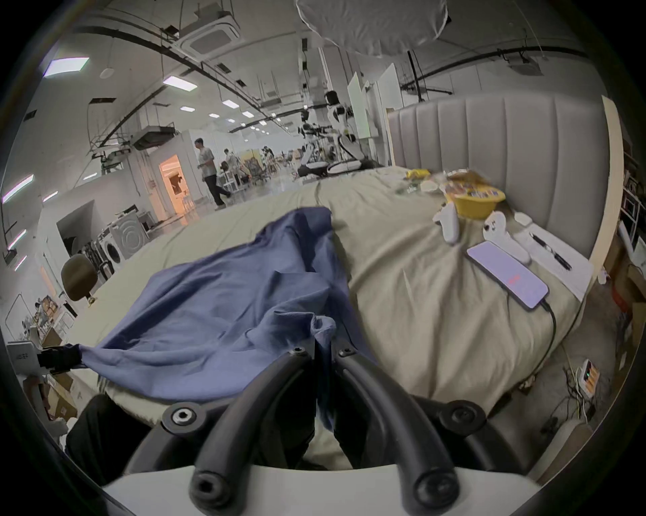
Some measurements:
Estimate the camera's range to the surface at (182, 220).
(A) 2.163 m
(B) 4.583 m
(B)
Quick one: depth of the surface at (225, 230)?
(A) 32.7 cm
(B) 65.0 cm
(B)
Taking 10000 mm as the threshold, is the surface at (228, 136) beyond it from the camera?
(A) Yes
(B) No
(B)
